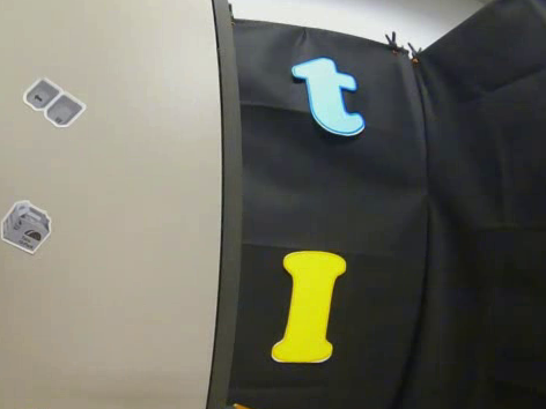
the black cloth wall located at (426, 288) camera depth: 38.5 in.
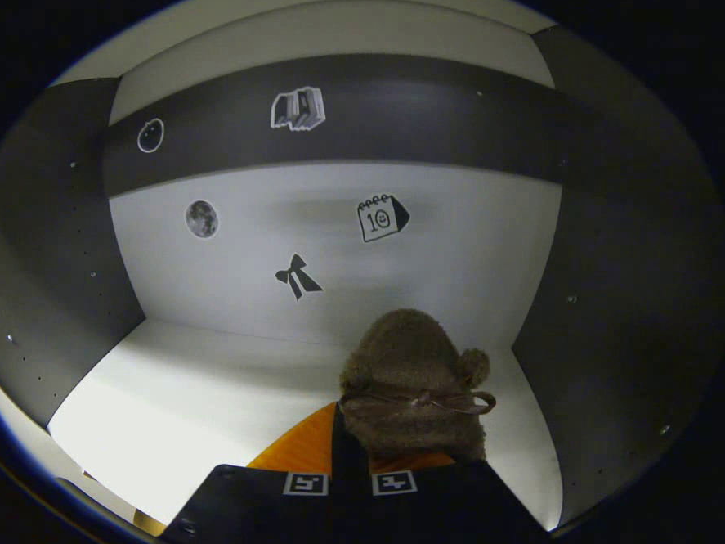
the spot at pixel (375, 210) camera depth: 8.0 in.
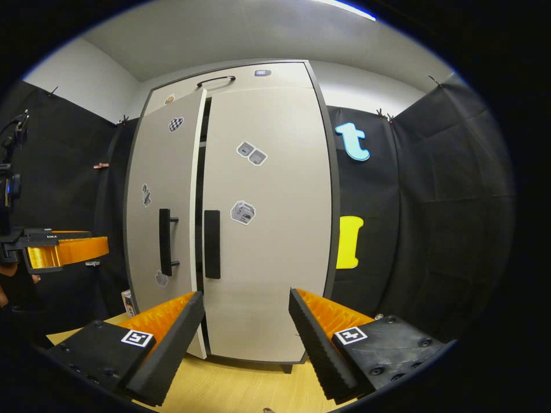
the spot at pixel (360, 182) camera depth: 37.1 in.
